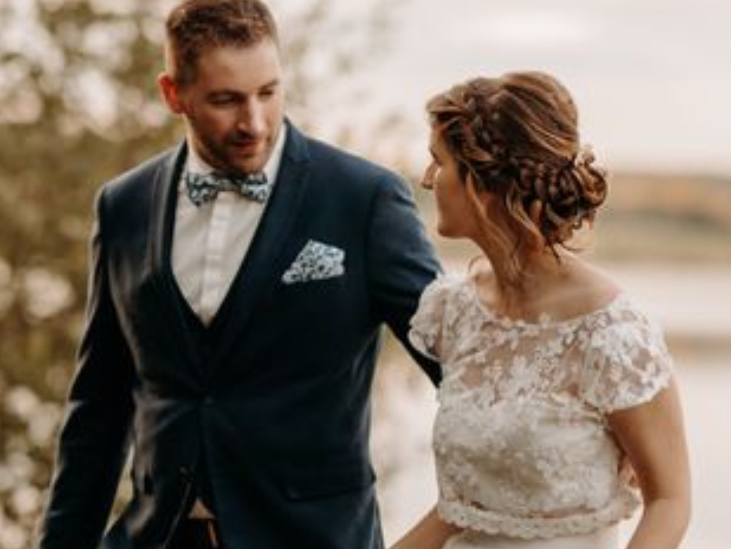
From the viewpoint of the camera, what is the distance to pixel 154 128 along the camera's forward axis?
1222cm

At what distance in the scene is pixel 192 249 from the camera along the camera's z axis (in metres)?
4.41

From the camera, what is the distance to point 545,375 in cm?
383

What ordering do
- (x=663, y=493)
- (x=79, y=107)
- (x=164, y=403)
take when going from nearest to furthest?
(x=663, y=493)
(x=164, y=403)
(x=79, y=107)

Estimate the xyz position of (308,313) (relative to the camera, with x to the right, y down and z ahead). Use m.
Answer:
(-0.10, 0.07, 4.30)

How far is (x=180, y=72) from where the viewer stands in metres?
4.23

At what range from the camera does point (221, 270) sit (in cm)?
437

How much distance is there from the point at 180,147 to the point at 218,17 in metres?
0.39

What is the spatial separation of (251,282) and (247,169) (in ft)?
0.66

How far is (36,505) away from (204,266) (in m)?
8.69

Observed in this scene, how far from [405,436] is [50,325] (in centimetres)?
193

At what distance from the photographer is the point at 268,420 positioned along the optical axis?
4.29 m

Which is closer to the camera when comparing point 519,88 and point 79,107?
point 519,88

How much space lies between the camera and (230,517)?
168 inches

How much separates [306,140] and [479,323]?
26.8 inches

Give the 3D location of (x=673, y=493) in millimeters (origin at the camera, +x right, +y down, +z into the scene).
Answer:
(472, 336, 3711)

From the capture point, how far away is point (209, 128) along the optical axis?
426cm

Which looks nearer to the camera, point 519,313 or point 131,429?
point 519,313

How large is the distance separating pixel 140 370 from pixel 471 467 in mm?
810

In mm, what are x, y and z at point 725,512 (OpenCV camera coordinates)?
(3095, 2046, 20796)

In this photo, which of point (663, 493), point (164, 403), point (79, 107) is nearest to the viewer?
point (663, 493)

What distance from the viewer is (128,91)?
12211 millimetres
